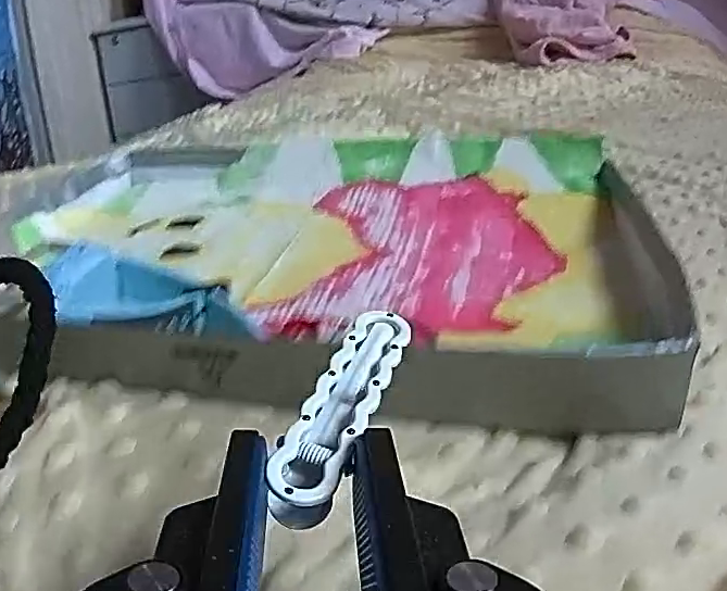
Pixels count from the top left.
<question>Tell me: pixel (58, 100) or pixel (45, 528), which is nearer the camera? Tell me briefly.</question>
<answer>Of pixel (58, 100) and pixel (45, 528), the shallower in depth is pixel (45, 528).</answer>
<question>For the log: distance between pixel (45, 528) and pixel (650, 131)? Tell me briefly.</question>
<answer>Straight-line distance, pixel (45, 528) to pixel (650, 131): 23.4 in.</answer>
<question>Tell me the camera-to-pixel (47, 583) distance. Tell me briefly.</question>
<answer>In this image, the depth of pixel (47, 583) is roughly 6.2 in.</answer>
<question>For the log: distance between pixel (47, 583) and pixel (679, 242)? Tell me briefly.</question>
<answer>As the crow flies, pixel (47, 583) to pixel (679, 242) is 13.9 in.</answer>
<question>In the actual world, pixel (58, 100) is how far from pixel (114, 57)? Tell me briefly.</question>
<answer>Pixel (58, 100) and pixel (114, 57) sit about 7.4 in from each other.</answer>
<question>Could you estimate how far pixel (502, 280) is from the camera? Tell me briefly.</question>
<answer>Pixel (502, 280) has a depth from the camera of 12.7 in.</answer>
